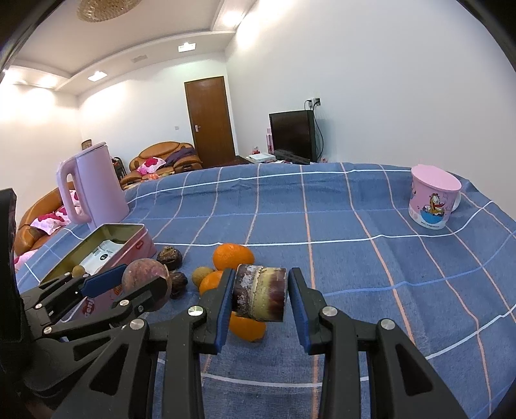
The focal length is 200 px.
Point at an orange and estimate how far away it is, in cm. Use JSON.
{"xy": [228, 255], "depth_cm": 20.9}
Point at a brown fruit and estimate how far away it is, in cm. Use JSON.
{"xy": [199, 274], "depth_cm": 20.7}
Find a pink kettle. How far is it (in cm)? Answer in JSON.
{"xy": [95, 180], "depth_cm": 35.3}
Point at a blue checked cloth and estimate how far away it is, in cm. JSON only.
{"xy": [337, 221], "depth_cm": 30.1}
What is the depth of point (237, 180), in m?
0.407
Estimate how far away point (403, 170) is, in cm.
33.0
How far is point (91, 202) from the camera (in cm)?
35.7
